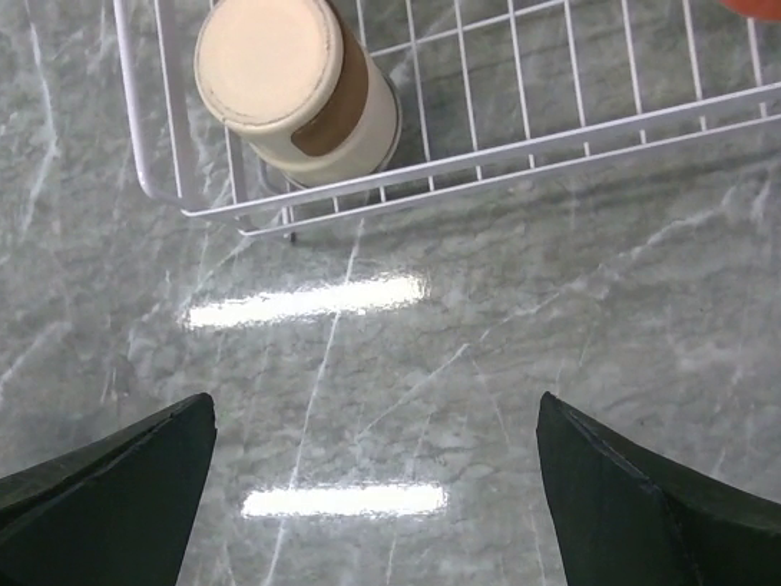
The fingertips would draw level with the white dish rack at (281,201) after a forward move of 14.3cm.
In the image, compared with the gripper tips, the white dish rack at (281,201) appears higher.
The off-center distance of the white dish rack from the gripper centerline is 4.9cm left.
